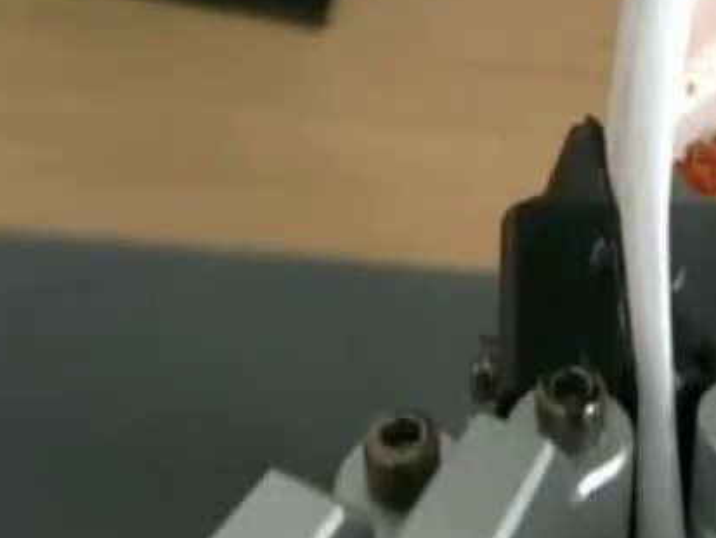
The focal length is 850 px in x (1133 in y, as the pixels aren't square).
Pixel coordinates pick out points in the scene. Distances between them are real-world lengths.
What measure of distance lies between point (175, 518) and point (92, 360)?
71mm

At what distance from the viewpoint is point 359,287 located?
1.580 feet

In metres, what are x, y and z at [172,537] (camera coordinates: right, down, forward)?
(-0.077, 0.087, 0.397)

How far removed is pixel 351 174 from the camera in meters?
0.520

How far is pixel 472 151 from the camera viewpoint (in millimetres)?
552

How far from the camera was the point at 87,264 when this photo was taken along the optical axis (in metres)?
0.451

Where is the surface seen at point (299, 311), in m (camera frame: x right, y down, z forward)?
(-0.029, 0.016, 0.465)

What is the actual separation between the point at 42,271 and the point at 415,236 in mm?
194

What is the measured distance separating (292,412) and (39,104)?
0.623 ft

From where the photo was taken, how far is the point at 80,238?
0.458m

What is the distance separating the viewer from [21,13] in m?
0.519

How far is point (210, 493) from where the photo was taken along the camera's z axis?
1.345 feet

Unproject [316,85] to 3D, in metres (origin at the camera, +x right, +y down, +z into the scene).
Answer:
(-0.024, -0.088, 0.548)

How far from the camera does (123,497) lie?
402mm

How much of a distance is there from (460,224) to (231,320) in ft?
0.483

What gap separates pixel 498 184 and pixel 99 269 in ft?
0.782

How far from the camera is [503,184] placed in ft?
1.788
